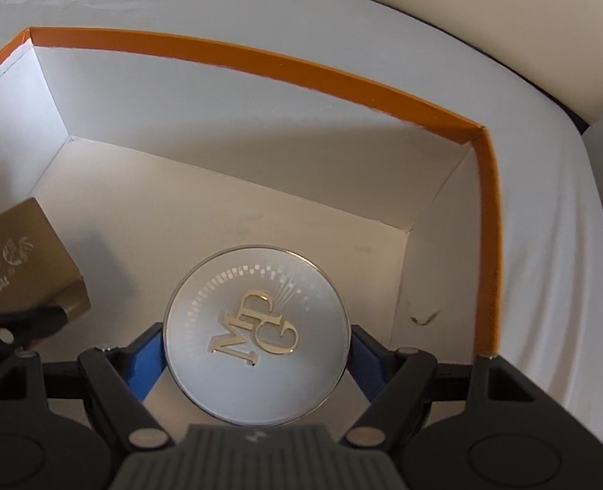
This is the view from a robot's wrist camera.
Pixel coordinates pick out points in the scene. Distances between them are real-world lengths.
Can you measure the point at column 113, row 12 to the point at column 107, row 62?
11.0 inches
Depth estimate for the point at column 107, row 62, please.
7.4 inches
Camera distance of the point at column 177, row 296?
4.9 inches
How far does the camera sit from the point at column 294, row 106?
7.7 inches
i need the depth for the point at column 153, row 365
4.3 inches
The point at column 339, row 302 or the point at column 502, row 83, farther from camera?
The point at column 502, row 83
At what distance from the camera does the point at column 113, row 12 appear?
14.2 inches
